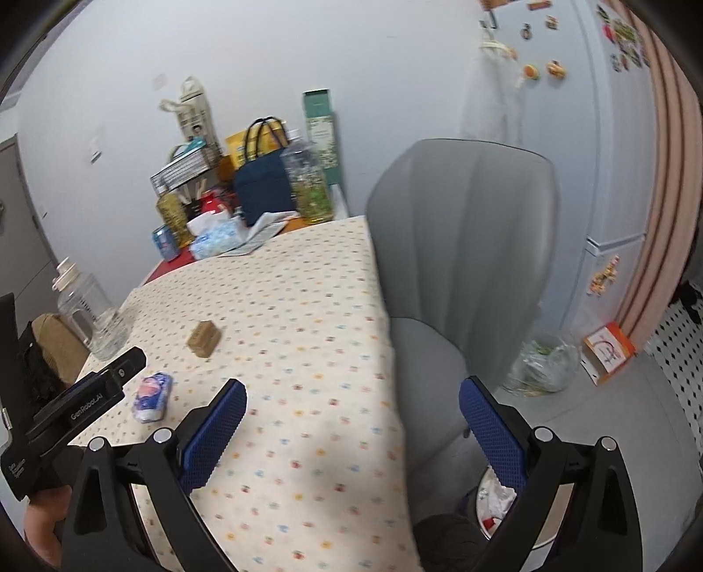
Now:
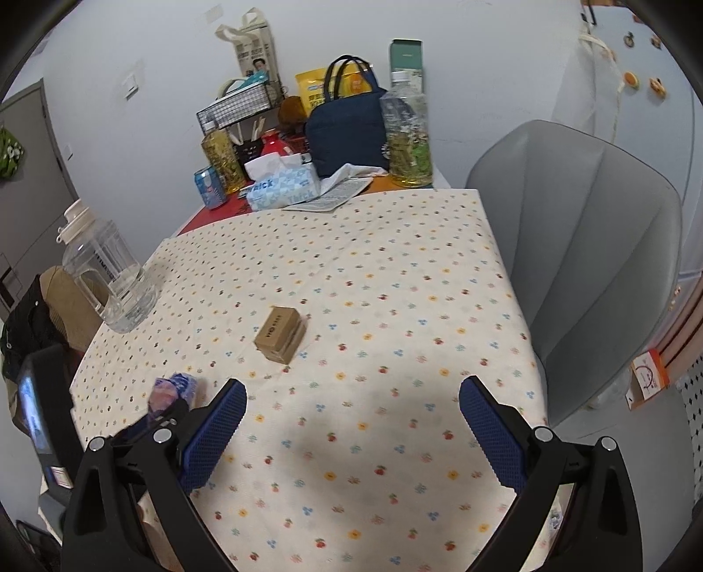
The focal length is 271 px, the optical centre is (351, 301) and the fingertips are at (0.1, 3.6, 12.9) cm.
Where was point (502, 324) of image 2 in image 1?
[353, 312]
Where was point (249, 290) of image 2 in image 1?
[191, 316]
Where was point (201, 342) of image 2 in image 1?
[159, 356]
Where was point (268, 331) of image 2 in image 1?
[194, 335]
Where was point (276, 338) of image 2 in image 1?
[198, 339]
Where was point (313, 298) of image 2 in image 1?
[229, 316]
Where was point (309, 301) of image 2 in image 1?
[226, 318]
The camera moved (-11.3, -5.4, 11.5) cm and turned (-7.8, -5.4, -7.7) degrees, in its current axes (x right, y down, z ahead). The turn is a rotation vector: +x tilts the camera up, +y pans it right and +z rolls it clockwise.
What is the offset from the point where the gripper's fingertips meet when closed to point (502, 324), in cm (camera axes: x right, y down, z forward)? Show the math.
Match in image 1: (353, 312)
Lens distortion: too large to triangulate
Estimated depth ≈ 23.7 cm
Right of the camera ≈ 15.0 cm
Down from the camera ≈ 2.2 cm
From the fingertips = (right, down, depth) - fingertips = (15.0, 2.2, 23.7) - (0.1, 3.6, 12.9) = (14.9, -1.4, 10.8) cm
Would the fingertips close on that exact spot? no
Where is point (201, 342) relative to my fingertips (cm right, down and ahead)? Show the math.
Match in image 1: (159, 356)
Lens distortion: significant, but it mostly cancels in the depth
Without the rotation = (159, 356) rotated by (7.8, 5.4, 7.7) degrees = (194, 294)
Disparity in y = 294 - 342 = -48 px
Pixels from centre = 294 - 301 = -7 px
Depth = (focal length · move down - pixels from centre · move ahead) / disparity = (271 · (-5.4) - (-7) · 11.5) / (-48) = (-1463.4 - (-80.5)) / (-48) = -1382.9 / (-48) = 28.8 cm
Right of the camera ≈ -18.1 cm
Down from the camera ≈ 5.0 cm
From the fingertips = (right, down, depth) - fingertips = (-18.1, 5.0, 28.8) - (0.1, 3.6, 12.9) = (-18.2, 1.4, 15.9) cm
Would the fingertips close on that exact spot? no
